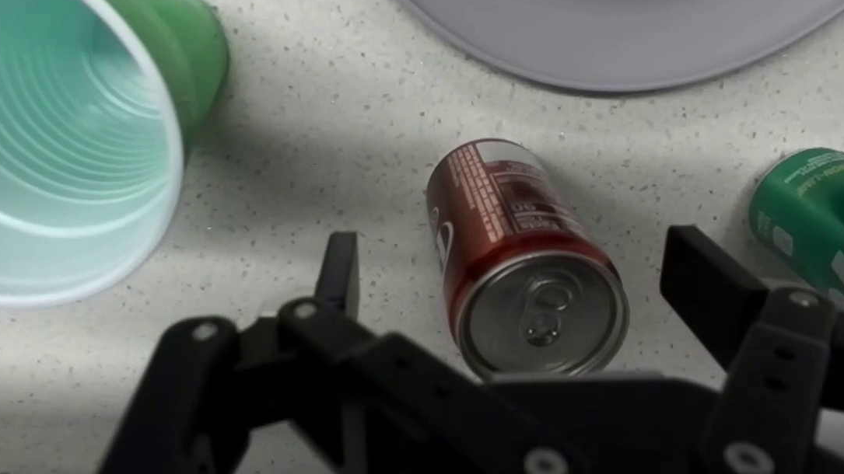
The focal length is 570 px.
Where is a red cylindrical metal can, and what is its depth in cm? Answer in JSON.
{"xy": [508, 218], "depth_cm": 19.2}
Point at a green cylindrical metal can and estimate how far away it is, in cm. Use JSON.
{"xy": [826, 210], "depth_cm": 24.0}
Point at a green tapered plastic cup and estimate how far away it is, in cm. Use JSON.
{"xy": [173, 43], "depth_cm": 15.2}
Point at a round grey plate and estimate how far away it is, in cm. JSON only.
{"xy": [600, 8], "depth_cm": 23.8}
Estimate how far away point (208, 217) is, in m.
0.275
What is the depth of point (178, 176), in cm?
13.5
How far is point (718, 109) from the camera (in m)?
0.261
